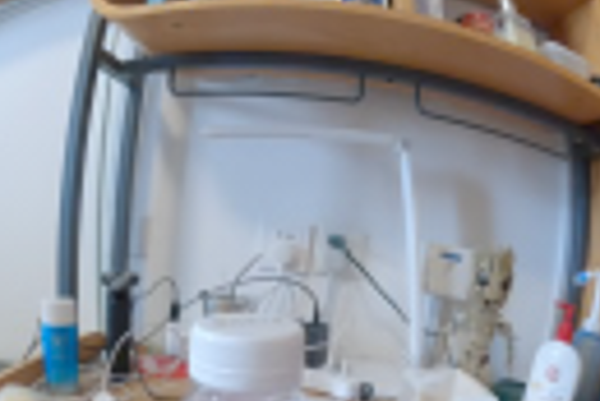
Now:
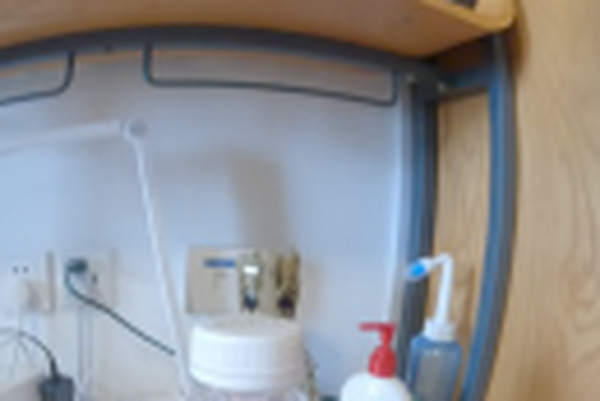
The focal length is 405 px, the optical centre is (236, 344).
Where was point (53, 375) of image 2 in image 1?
[314, 321]
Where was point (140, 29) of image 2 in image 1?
[412, 71]
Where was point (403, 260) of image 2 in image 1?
[566, 278]
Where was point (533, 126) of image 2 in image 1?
out of view
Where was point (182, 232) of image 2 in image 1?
[419, 229]
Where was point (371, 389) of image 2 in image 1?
[557, 352]
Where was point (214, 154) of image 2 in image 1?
[445, 173]
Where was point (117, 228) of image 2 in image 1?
[371, 216]
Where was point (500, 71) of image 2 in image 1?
out of view
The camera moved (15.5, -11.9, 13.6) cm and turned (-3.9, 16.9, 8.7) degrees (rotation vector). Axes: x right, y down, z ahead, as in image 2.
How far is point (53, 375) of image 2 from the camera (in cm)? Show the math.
In image 1: (314, 321)
Lens distortion: too large to triangulate
Estimated depth: about 46.0 cm
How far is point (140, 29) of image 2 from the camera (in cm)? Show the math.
In image 1: (412, 71)
Lens distortion: too large to triangulate
Estimated depth: about 31.3 cm
